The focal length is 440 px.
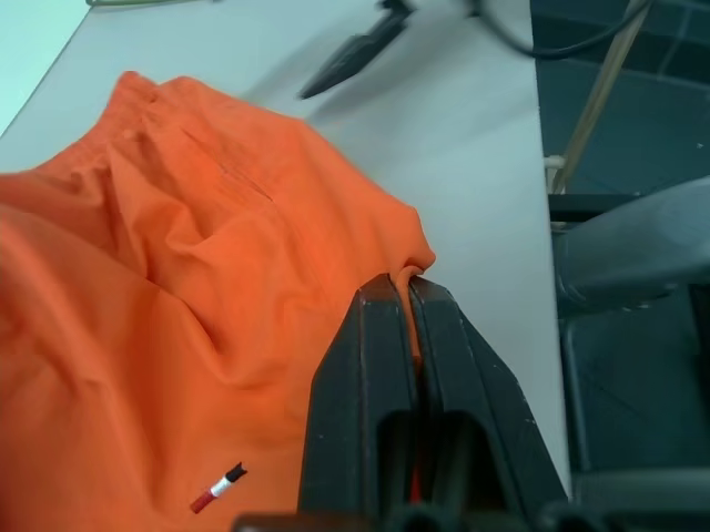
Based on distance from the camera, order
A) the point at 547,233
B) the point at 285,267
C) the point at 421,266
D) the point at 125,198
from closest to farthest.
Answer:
the point at 421,266, the point at 285,267, the point at 125,198, the point at 547,233

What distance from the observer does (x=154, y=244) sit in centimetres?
17.9

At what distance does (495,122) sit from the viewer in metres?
0.29

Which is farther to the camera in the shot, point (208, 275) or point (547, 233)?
point (547, 233)

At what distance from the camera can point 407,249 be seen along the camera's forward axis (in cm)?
9.6

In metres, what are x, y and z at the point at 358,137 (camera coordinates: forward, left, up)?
(0.294, -0.004, 0.086)

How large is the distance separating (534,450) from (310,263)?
82mm

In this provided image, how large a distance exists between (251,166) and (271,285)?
2.07 inches

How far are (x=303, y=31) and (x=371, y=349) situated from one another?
0.38 meters

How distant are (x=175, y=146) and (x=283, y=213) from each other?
0.08 m

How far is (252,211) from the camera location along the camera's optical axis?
0.16m

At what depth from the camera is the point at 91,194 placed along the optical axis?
0.20 meters

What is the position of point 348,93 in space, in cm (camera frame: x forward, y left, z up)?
(31.7, 0.3, 12.5)

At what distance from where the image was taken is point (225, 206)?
170mm

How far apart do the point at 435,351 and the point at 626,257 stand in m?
0.45

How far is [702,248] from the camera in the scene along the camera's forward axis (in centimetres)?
36.9

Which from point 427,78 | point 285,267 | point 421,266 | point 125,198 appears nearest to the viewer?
point 421,266

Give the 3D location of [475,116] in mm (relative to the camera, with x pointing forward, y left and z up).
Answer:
(294, -82, 100)

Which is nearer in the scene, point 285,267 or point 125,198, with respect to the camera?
point 285,267

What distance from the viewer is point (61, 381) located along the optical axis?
0.16m

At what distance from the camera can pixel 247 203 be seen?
16.2 cm

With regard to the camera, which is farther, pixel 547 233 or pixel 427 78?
pixel 427 78
